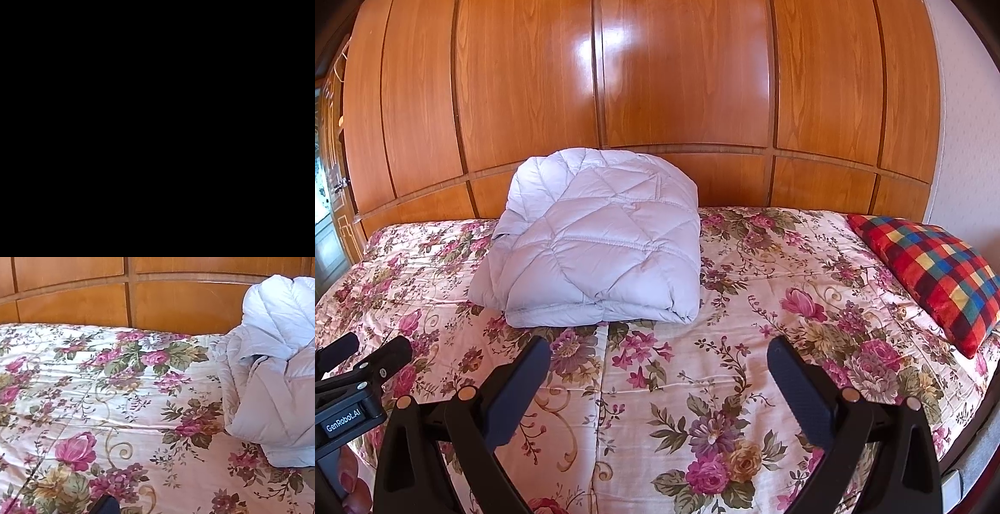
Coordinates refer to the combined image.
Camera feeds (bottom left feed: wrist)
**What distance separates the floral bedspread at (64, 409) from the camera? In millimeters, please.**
Looks like 408 millimeters.

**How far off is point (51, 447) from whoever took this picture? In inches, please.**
13 inches.

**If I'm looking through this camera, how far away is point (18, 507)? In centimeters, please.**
Looks like 25 centimeters.

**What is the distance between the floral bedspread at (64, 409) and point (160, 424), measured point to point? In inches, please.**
It's about 6 inches.

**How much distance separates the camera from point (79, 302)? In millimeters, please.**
The depth is 676 millimeters.

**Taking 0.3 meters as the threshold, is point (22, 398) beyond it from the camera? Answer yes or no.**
Yes

